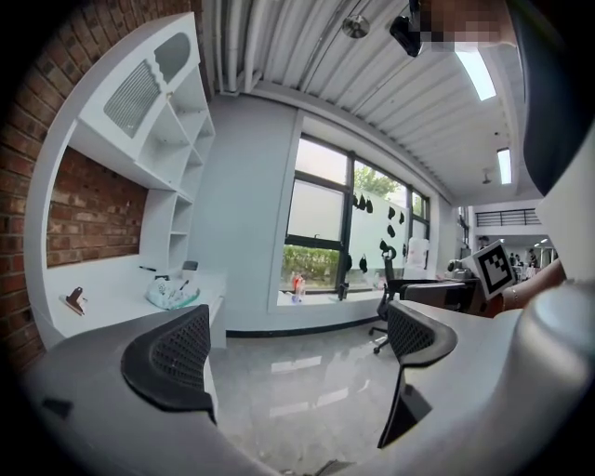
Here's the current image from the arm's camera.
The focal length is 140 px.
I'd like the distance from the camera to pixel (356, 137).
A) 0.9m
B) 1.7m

B) 1.7m

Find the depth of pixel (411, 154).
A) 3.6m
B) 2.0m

B) 2.0m

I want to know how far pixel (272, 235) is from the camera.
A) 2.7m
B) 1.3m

B) 1.3m

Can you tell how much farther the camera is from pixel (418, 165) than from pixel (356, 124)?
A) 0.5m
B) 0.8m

A) 0.5m

